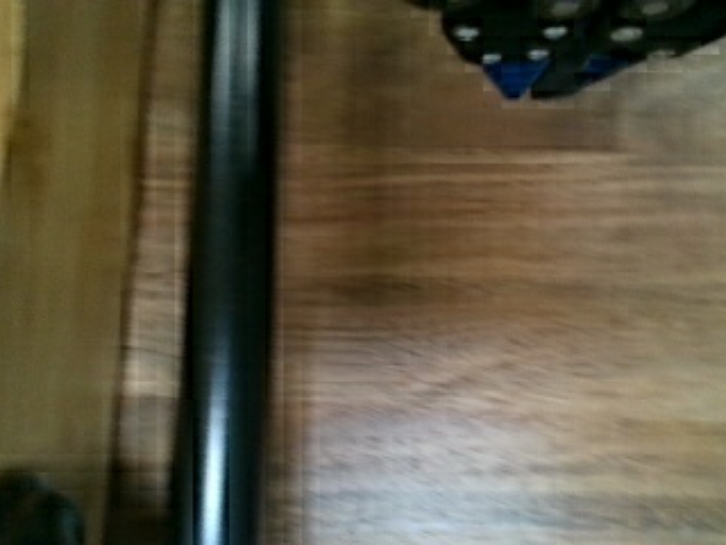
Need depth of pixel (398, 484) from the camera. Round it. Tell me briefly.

Pixel (398, 484) has a depth from the camera of 0.22m.

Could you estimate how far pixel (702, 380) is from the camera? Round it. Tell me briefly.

The picture puts pixel (702, 380) at a depth of 0.22m.

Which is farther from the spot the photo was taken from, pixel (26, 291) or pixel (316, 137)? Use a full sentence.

In this photo, of pixel (26, 291) and pixel (316, 137), the more distant one is pixel (316, 137).

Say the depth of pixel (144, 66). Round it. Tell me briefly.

The range from the camera to pixel (144, 66) is 0.24m.

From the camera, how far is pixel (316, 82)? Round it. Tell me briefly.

The z-distance from the camera to pixel (316, 82) is 0.24m.

